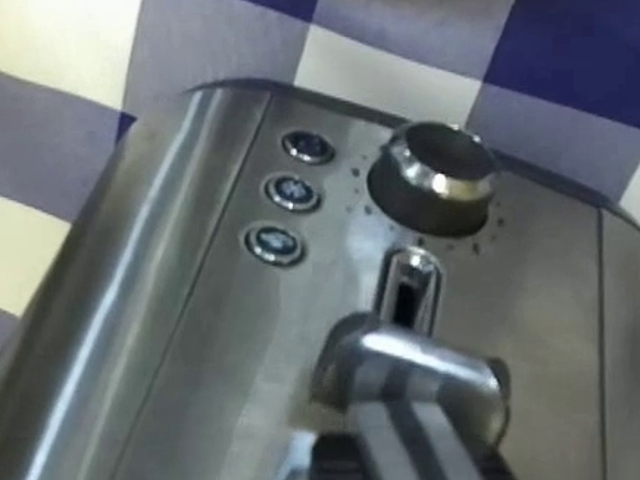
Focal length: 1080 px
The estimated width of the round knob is 2.5 cm.
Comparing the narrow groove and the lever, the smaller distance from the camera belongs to the lever.
